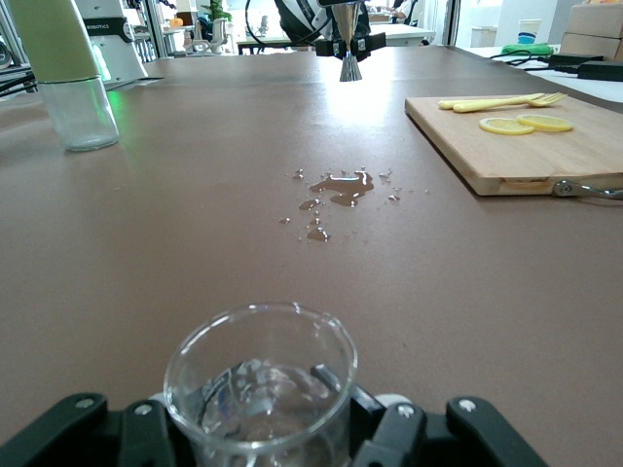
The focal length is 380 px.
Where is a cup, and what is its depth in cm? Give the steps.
Pixel: (249, 406)
Edges: (164, 385), (353, 385)
Span in the image = 353 - 164 = 189 px
Physical span ≈ 7.0 cm
Depth = focal length · physical span / span in the image = 380 · 7.0 / 189 = 14.1 cm
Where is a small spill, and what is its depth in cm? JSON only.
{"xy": [318, 233], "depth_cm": 27.5}
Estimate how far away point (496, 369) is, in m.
0.166
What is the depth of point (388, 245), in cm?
25.7
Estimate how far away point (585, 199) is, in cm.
30.1
